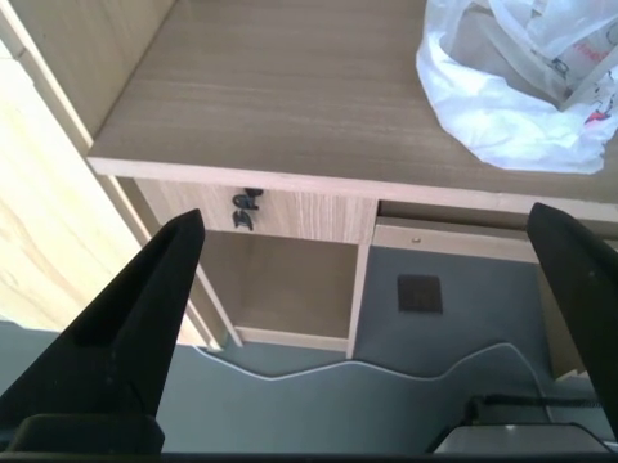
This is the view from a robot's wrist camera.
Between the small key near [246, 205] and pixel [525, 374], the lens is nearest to the small key near [246, 205].
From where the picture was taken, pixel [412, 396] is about 990 mm away.
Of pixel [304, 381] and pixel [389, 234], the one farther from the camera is pixel [304, 381].
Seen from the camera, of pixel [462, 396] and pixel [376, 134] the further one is pixel [462, 396].
